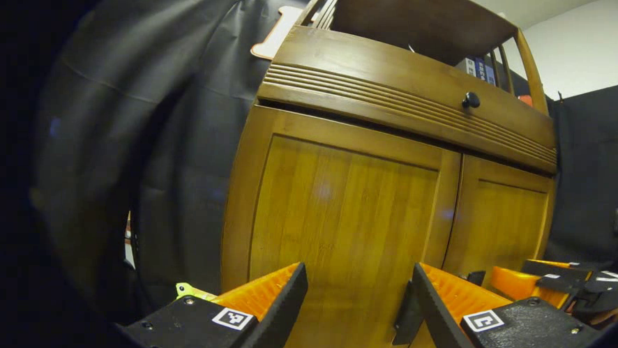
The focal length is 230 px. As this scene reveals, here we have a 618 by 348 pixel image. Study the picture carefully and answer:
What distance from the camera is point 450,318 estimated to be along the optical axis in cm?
6.4

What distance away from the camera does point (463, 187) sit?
239mm

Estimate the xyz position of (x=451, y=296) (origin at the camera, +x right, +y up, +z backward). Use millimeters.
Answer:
(70, -78, -84)

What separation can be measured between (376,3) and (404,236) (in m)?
0.705

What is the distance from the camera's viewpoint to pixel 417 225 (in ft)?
0.770

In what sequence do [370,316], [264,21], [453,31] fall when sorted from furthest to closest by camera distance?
[264,21] → [453,31] → [370,316]

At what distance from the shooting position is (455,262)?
230 millimetres

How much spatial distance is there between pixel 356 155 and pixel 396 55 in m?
0.181

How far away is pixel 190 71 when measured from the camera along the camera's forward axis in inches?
20.55

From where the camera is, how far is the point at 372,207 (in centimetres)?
23.5

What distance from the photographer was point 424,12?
0.428m

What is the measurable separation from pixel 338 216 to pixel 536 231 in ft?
1.231

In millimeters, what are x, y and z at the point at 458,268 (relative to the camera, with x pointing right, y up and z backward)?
(194, -154, -229)

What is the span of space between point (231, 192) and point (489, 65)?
823 millimetres

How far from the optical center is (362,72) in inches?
9.81

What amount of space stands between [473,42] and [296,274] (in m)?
0.824

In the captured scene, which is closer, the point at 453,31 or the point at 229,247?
the point at 229,247

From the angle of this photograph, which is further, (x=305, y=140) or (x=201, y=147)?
(x=201, y=147)

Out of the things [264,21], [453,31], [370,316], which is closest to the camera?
[370,316]

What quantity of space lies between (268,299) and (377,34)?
2.706ft

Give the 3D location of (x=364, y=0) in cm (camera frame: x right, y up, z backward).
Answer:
(12.2, 58.9, -45.8)

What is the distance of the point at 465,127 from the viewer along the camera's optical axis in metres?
0.241

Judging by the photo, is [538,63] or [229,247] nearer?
[229,247]
